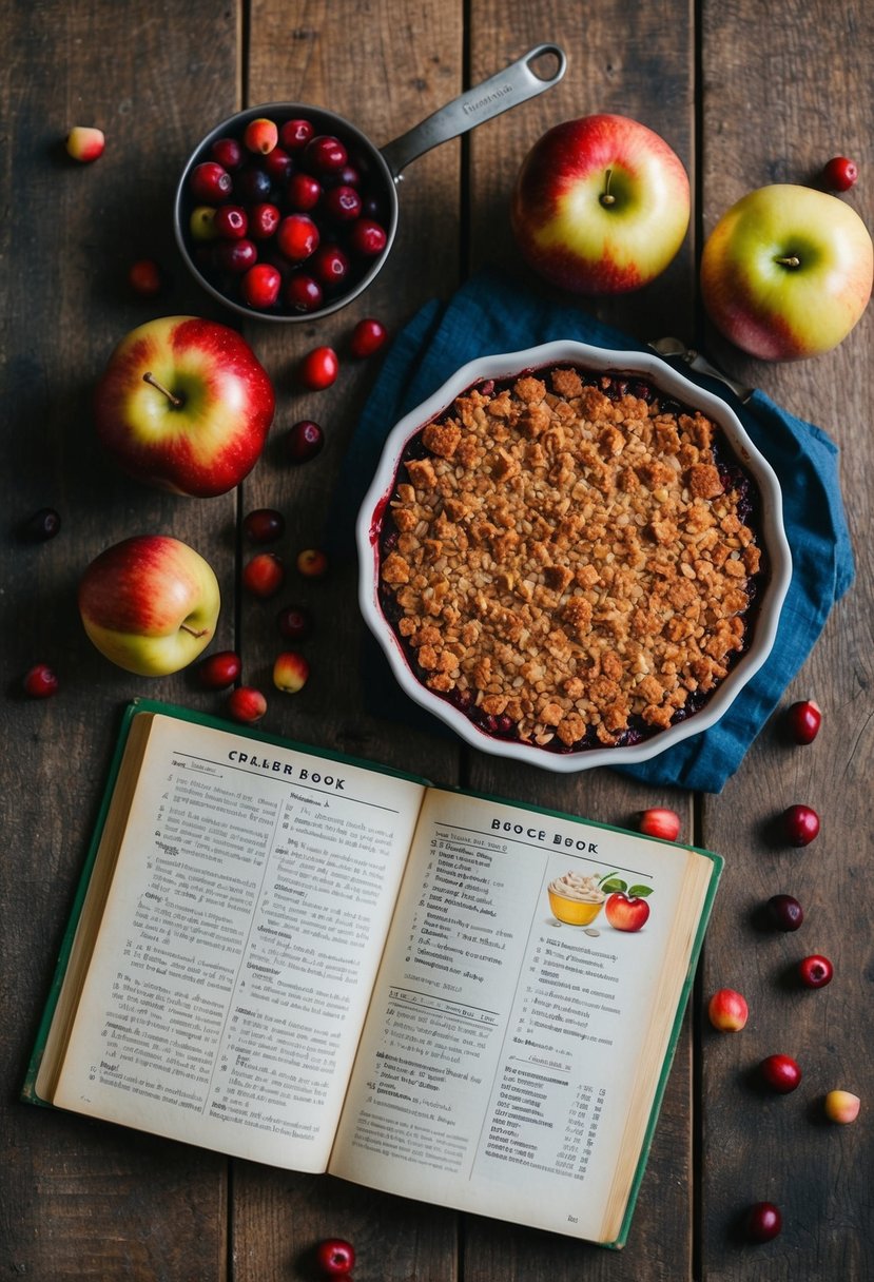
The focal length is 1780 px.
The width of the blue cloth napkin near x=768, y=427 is 24.9 cm.
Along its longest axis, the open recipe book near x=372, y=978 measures 29.0 cm.
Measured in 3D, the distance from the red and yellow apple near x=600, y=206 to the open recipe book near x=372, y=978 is 37.9 cm.
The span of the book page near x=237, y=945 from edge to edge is 14.1 cm.
